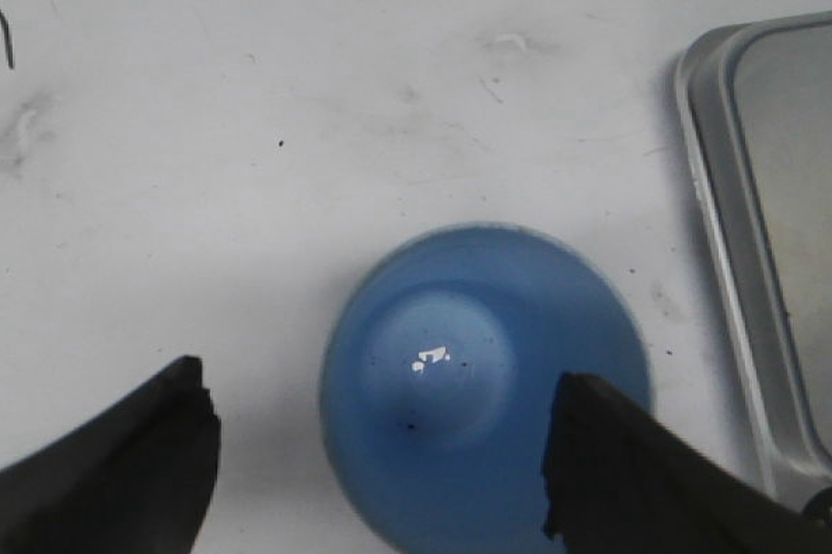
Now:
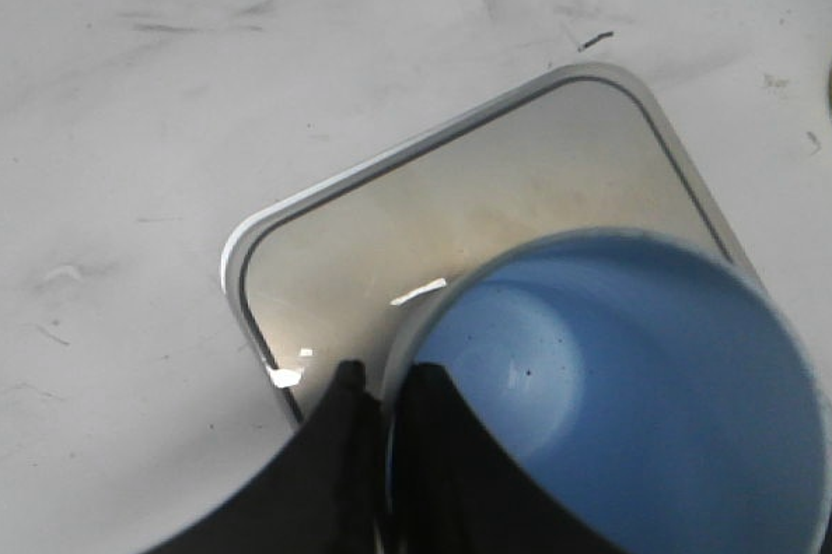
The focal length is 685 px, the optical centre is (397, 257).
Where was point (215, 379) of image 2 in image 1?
[619, 173]
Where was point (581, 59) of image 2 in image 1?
out of view
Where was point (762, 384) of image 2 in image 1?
out of view
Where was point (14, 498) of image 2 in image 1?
[427, 218]
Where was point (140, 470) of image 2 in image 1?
[538, 230]
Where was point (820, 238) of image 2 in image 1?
out of view
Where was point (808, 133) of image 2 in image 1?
out of view
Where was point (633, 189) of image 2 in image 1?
out of view
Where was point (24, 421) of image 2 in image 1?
[450, 156]
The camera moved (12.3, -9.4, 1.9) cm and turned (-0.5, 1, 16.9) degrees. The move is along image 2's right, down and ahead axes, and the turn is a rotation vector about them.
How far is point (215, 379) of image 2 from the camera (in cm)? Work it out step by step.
Match in image 1: (619, 173)
Lens distortion: small
Without the rotation = (619, 173) rotated by (0.5, -1, -16.9) degrees = (572, 108)
Shift in x = 572 - 215 = 357 px
Pixels from centre = 572 - 397 = 175 px
Depth = (focal length * move right - pixels from centre * move ahead) / shift = (685 * 12.3 - 175 * 1.9) / 357 = (8425.5 - 332.5) / 357 = 8093 / 357 = 22.7 cm
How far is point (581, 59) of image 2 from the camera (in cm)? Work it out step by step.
Match in image 1: out of view, so can't triangulate
Depth ~ 25.2 cm
